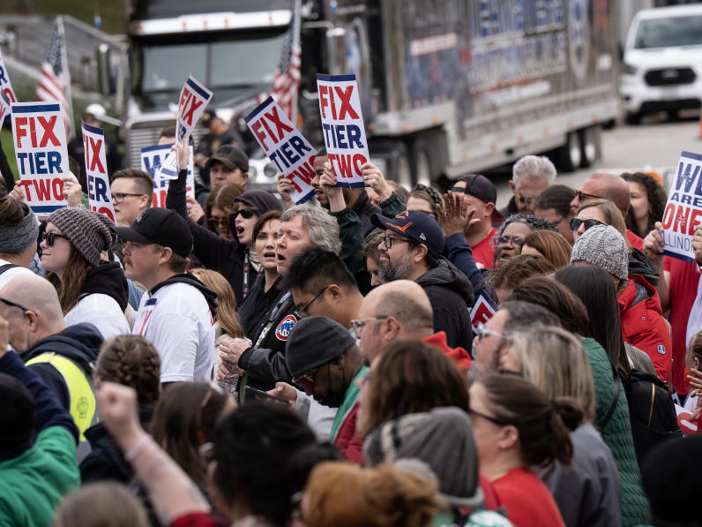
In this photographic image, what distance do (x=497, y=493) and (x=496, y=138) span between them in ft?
113

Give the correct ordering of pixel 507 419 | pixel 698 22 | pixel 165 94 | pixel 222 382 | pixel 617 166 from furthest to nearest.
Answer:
pixel 698 22
pixel 617 166
pixel 165 94
pixel 222 382
pixel 507 419

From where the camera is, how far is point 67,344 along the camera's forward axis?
1058 centimetres

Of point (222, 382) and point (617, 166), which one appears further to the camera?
point (617, 166)

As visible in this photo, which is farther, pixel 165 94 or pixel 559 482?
pixel 165 94

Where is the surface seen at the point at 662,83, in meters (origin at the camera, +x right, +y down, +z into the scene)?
(7.50, -4.33, 62.85)

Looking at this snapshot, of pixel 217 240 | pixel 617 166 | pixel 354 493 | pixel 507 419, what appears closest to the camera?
pixel 354 493

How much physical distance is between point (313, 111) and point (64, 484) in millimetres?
26423

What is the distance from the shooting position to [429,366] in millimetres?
8179

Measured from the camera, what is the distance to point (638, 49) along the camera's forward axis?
63.7m

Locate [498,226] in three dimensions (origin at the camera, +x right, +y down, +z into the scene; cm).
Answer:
(114, -29, 2016)

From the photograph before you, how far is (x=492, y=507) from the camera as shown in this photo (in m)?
7.75

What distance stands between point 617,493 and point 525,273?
3.67 meters

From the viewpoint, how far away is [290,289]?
42.3 feet

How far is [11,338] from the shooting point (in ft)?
35.8

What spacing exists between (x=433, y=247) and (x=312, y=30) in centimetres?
2136

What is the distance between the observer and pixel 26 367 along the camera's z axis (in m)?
9.49

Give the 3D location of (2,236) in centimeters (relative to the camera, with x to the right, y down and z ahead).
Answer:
(-179, -14, 1336)

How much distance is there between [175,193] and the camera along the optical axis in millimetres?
16717

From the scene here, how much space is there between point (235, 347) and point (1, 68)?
6188mm

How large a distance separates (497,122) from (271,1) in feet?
30.1

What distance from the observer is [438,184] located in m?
41.3

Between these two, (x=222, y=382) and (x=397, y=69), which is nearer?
(x=222, y=382)
